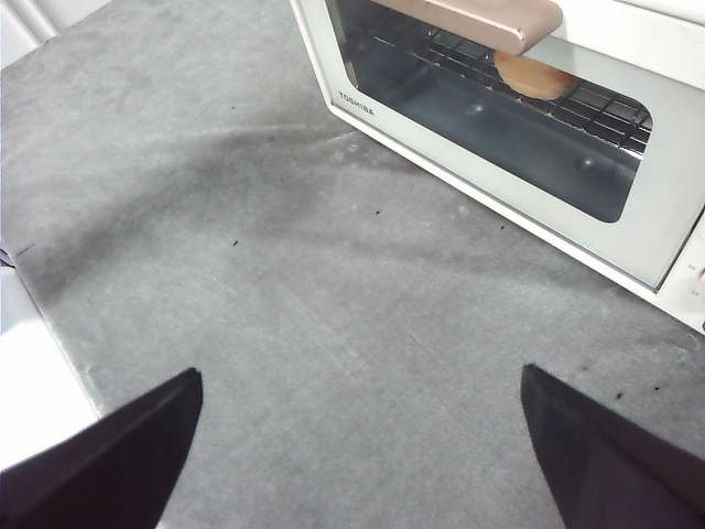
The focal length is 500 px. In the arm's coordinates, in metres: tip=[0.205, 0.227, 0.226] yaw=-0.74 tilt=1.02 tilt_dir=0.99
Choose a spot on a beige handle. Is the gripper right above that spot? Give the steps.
Beige handle: pixel (485, 17)
Going straight down, the gripper lands at: (447, 521)
Error right in the picture ≈ 0.049 m
Error up in the picture ≈ 0.149 m
Picture right, in the arm's axes = (cos(yaw), sin(yaw)) = (cos(-0.74), sin(-0.74)) = (0.738, -0.674)
Picture up, in the arm's axes = (-sin(yaw), cos(yaw)) = (0.674, 0.738)
Move = error right × picture right + error up × picture up = 0.049 × (0.738, -0.674) + 0.149 × (0.674, 0.738) = (0.137, 0.077) m
Goal = tip + move = (0.205, 0.227) + (0.137, 0.077) = (0.342, 0.304) m
Distance to move = √(0.137² + 0.077²) = 0.157 m
Lined up (within 0.02 m)? 0.157 ≥ 0.02, so no
